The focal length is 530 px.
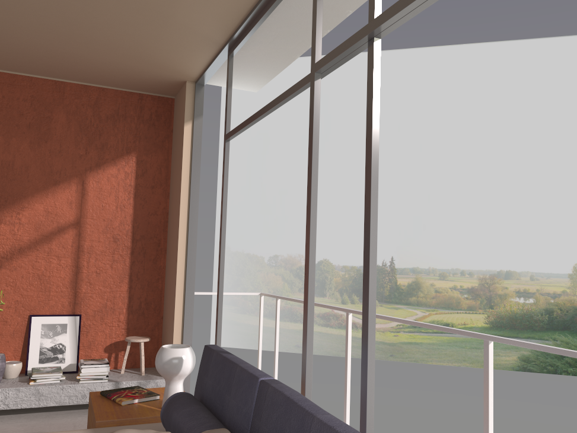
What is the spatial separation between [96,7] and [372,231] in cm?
277

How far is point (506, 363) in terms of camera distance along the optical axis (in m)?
19.6

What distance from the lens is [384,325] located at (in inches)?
825

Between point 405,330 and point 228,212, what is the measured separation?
9017 mm

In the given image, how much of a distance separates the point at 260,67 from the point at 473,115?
1785cm

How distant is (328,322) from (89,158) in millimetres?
17380

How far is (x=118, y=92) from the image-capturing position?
550 centimetres

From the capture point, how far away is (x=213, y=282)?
912 inches

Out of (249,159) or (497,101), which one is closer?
(497,101)

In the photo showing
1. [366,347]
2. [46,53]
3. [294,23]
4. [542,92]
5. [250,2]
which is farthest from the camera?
[542,92]

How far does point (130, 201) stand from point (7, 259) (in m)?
1.27

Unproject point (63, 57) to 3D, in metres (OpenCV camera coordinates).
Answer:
(-2.00, -1.42, 4.69)

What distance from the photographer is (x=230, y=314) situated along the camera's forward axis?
22818mm

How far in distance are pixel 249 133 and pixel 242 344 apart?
9.22 m

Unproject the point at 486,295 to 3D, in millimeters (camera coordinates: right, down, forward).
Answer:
(7537, 3013, 20010)

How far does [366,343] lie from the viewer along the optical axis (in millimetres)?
2156

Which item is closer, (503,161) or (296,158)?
(503,161)

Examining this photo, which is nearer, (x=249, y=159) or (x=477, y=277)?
(x=477, y=277)

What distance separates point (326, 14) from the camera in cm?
373

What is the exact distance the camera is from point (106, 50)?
4.50 metres

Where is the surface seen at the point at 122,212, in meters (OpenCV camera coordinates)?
(-1.72, -0.04, 5.43)

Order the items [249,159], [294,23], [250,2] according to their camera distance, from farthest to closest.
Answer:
[249,159], [294,23], [250,2]

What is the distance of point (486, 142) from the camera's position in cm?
2054
